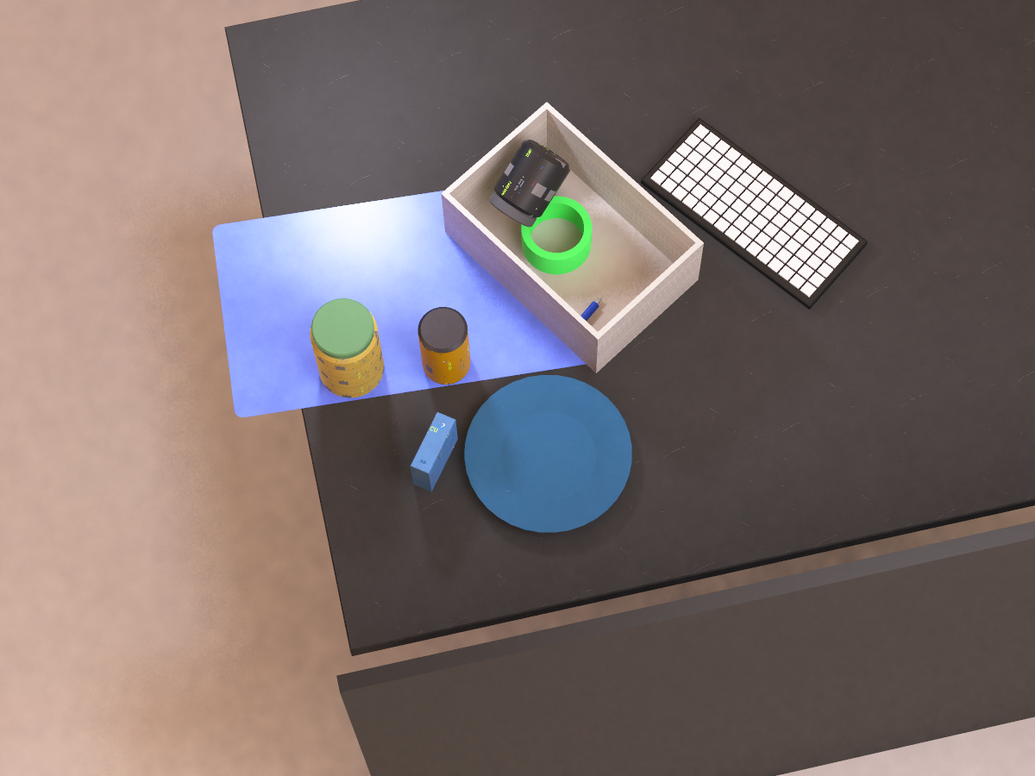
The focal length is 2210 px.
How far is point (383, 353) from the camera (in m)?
3.03
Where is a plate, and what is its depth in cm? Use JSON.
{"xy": [548, 453], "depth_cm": 297.1}
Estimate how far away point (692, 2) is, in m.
3.23
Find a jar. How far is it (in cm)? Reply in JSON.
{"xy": [347, 347], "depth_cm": 287.4}
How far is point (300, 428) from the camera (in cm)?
386.7
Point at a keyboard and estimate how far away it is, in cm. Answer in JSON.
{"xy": [754, 213], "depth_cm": 308.4}
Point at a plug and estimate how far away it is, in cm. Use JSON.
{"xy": [591, 309], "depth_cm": 303.7}
